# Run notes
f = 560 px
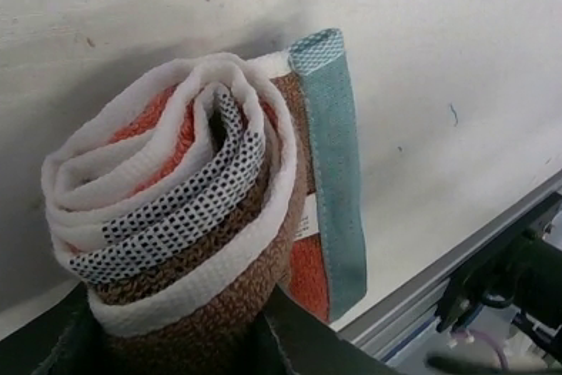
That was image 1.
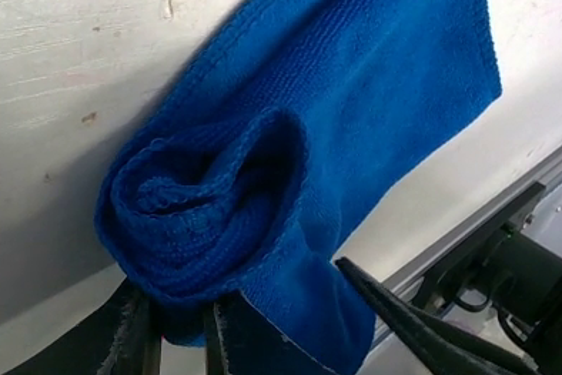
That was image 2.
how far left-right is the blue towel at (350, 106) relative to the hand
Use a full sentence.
For the fingers to line up with the blue towel at (350, 106), the hand should shift 52 mm right.

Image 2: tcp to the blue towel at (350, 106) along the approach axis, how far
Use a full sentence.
Counting only the direction the gripper points, the blue towel at (350, 106) is ahead of the jaw tips by 53 mm.

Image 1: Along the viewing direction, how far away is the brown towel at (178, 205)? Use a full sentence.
The brown towel at (178, 205) is at a depth of 104 mm.

